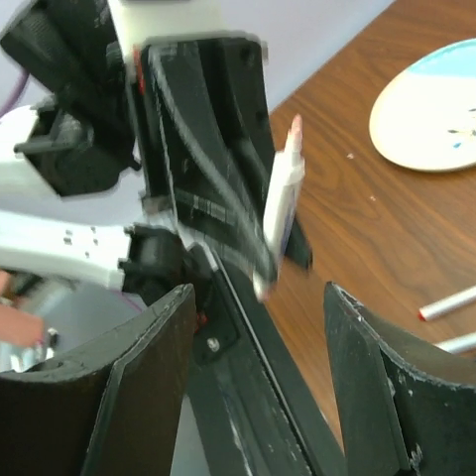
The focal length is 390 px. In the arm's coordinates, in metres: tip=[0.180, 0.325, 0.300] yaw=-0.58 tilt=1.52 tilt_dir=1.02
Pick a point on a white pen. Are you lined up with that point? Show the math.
White pen: pixel (289, 168)
Going straight down, the gripper lands at: (437, 425)
Error right in the image ≈ 0.025 m, ignoring height (the point only appears left of the landing spot because of the viewpoint)
Error up in the image ≈ 0.040 m
Image right, in the arm's axes = (cos(yaw), sin(yaw)) = (cos(-0.58), sin(-0.58)) = (0.836, -0.548)
Image up, in the arm's axes = (-sin(yaw), cos(yaw)) = (0.548, 0.836)
Move = error right * image right + error up * image up = 0.025 * (0.836, -0.548) + 0.040 * (0.548, 0.836) = (0.043, 0.020) m
Target = tip + move = (0.180, 0.325) + (0.043, 0.020) = (0.223, 0.345) m
Distance to move = sqrt(0.043^2 + 0.020^2) = 0.047 m
Lined up (within 0.02 m)? 0.047 >= 0.02, so no
